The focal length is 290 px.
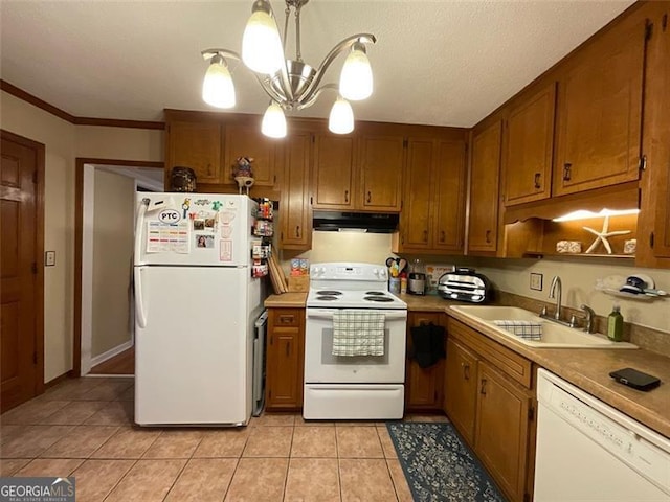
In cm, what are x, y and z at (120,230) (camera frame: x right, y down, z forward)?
(-253, -24, 346)

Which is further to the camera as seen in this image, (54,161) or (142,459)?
(54,161)

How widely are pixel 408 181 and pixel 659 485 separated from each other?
2.28m

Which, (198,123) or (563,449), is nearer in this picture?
(563,449)

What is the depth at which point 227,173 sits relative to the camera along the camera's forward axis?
255 cm

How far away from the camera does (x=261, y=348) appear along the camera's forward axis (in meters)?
2.32

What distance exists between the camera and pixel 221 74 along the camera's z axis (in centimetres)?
117

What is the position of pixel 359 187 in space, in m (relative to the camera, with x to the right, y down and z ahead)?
(0.22, -0.57, 2.65)

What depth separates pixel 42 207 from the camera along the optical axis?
2.48m

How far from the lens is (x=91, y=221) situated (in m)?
2.89

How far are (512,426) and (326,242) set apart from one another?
1.99 meters

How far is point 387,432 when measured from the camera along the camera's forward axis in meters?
2.18

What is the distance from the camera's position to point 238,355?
6.81ft

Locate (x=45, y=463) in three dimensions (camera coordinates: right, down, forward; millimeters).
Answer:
(-1744, 1283, 1768)

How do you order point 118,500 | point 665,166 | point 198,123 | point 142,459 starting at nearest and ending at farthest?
point 665,166 < point 118,500 < point 142,459 < point 198,123

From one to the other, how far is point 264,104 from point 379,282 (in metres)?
1.88

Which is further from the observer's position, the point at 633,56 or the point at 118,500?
the point at 118,500

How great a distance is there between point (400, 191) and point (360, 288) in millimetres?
994

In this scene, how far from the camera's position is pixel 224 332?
81.0 inches

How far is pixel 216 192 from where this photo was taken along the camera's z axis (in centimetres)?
259

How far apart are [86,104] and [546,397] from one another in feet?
12.2

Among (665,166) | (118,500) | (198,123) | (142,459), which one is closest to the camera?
(665,166)

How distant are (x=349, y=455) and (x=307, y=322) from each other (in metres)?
0.91
